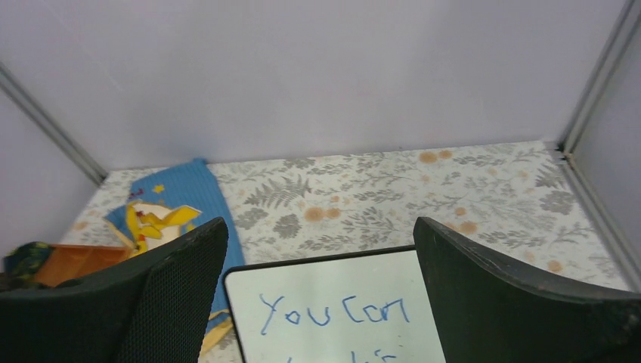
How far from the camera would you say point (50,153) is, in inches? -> It's 31 in away.
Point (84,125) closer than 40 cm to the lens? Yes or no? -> No
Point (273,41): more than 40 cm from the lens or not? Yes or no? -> Yes
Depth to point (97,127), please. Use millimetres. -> Its depth is about 792 mm.
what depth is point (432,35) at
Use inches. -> It's roughly 23 in from the lens.
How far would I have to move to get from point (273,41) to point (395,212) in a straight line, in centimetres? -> Somewhere around 40 cm.
